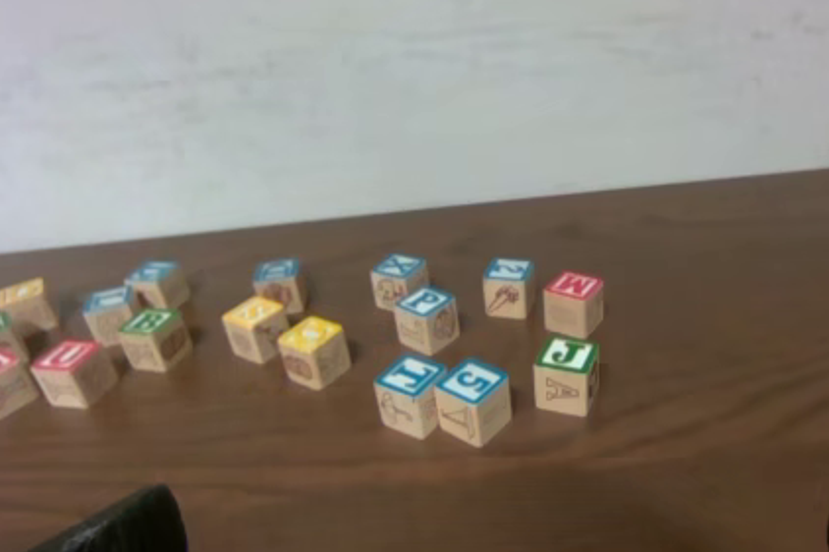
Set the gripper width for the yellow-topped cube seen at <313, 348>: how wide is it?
0.039 m
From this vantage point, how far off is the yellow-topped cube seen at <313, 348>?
0.377 m
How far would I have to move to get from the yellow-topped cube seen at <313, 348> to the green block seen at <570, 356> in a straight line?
0.151 m
